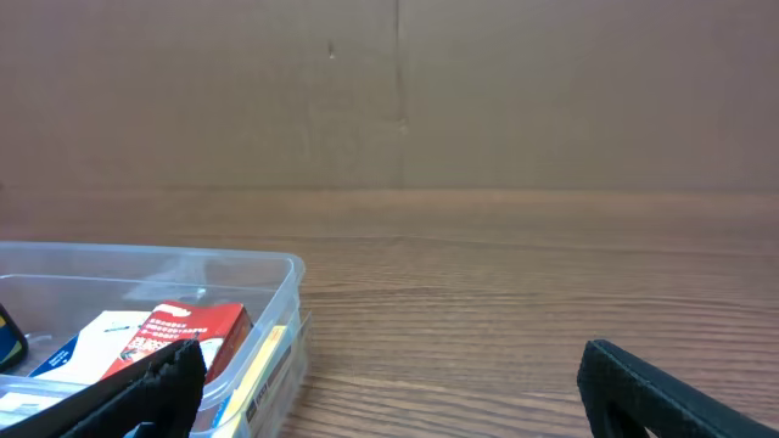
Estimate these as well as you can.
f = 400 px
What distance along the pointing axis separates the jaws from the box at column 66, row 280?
22.4 centimetres from the fingertips.
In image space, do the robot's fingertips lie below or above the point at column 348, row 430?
The robot's fingertips appear above the point at column 348, row 430 in the camera image.
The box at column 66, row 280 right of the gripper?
no
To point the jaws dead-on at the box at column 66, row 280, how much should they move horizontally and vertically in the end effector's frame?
Move the gripper 29.1 centimetres left and 12.8 centimetres down.
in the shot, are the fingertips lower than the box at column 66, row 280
Yes.
